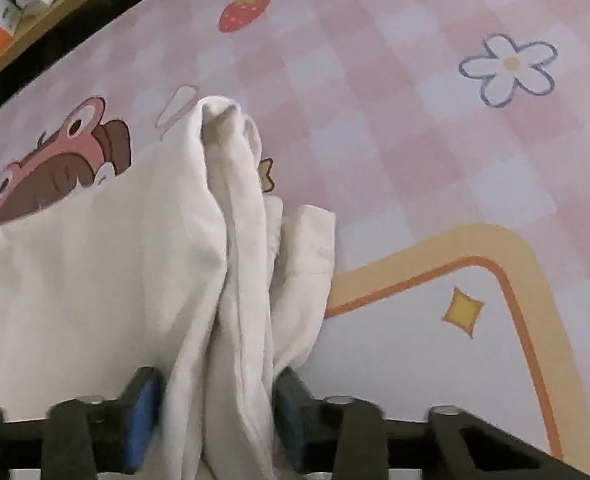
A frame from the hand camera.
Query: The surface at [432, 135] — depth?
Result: around 187 mm
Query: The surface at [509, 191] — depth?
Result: around 162 mm
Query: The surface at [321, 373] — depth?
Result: around 163 mm
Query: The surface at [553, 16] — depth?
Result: around 184 mm
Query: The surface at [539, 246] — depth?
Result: around 149 mm
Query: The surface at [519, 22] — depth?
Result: around 190 mm
